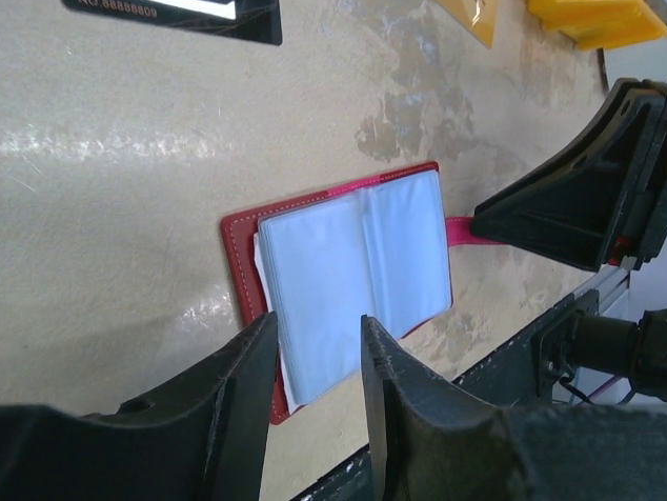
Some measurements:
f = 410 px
Question: Could you tell me how far apart the surface at <435, 92> and the surface at <632, 85> really are? I need it in millimetres.
Answer: ~110 millimetres.

Question: Can you tell how far the surface at <346, 360> is from the camera? I need it in millimetres.
Answer: ~218 millimetres.

Question: Depth reading at the surface at <510, 63>? I need it in millimetres.
Answer: ~332 millimetres.

Question: Tell me which of the surface at <62, 108> and the surface at <377, 143> is more distant from the lens.
Answer: The surface at <377, 143>.

Question: Which is the more faraway one, the surface at <123, 33> or the surface at <435, 92>?
Answer: The surface at <435, 92>.

Question: Guess how far the surface at <632, 85> is from the lens. I need it in millimetres.
Answer: ~227 millimetres.

Question: Distance from the surface at <62, 108> to the surface at <346, 360>? I need it in millimetres.
Answer: ~165 millimetres.

Question: Now find how far the surface at <377, 143> is from the surface at <123, 33>. I need it in millimetres.
Answer: ~134 millimetres.

